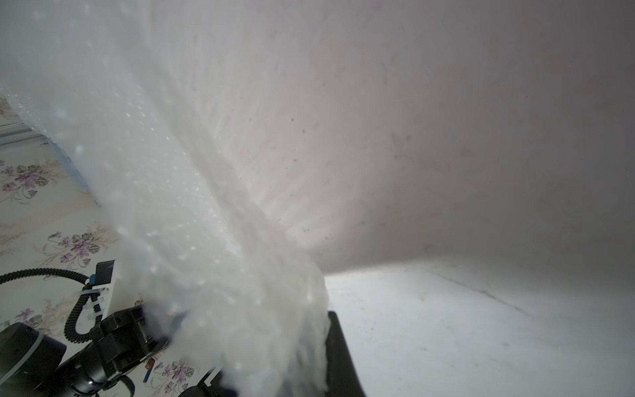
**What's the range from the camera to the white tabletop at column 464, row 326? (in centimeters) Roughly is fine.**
9 centimeters.

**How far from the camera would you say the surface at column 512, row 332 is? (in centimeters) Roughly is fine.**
8 centimeters.

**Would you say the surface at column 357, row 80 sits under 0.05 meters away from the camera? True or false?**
False.

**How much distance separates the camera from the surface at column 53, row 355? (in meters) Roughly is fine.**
0.28 meters.

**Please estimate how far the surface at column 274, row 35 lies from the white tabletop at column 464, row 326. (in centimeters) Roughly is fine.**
13 centimeters.

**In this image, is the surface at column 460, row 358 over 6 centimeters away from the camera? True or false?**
True.

